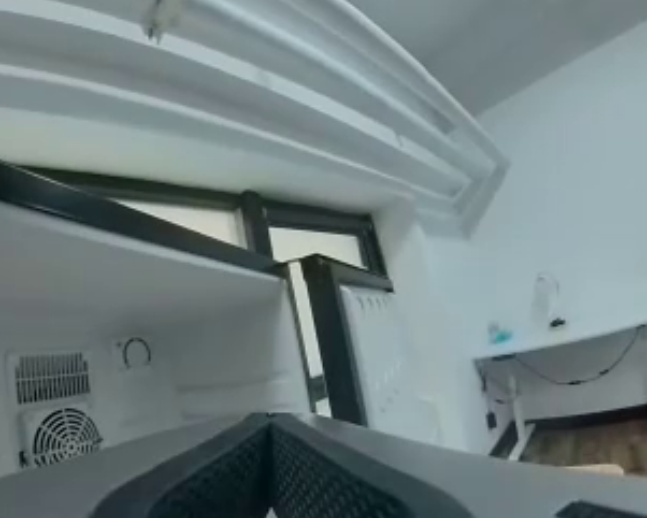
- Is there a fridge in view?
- yes
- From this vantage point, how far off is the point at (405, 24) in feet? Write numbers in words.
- seven feet
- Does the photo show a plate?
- no
